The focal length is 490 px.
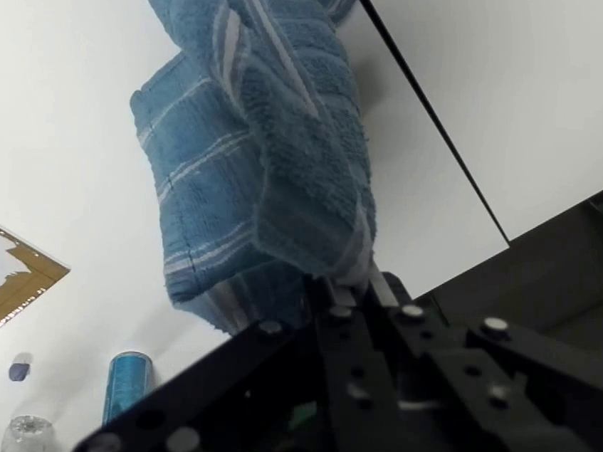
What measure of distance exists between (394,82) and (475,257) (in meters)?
0.337

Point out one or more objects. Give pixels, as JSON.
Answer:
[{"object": "clear bottle", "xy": [21, 449]}]

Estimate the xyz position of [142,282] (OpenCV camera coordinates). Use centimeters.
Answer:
(-22.3, 7.9, 66.3)

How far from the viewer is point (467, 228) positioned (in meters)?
0.718

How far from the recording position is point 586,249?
1.351 m

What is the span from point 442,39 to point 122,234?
43.3 cm

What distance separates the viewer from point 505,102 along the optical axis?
1.946ft

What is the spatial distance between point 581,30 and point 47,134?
582 millimetres

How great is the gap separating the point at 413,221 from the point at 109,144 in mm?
409

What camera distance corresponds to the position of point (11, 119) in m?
0.483

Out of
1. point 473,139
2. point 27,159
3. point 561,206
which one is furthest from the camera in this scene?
point 561,206

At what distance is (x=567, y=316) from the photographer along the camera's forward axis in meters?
1.545

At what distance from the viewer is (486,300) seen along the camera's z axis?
1418mm

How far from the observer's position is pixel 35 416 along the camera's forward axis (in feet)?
2.676

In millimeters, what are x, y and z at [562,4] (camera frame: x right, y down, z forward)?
(265, -226, 531)

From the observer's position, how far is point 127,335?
2.384 ft

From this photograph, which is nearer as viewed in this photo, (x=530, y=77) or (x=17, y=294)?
(x=530, y=77)

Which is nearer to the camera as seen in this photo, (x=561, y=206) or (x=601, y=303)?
(x=561, y=206)
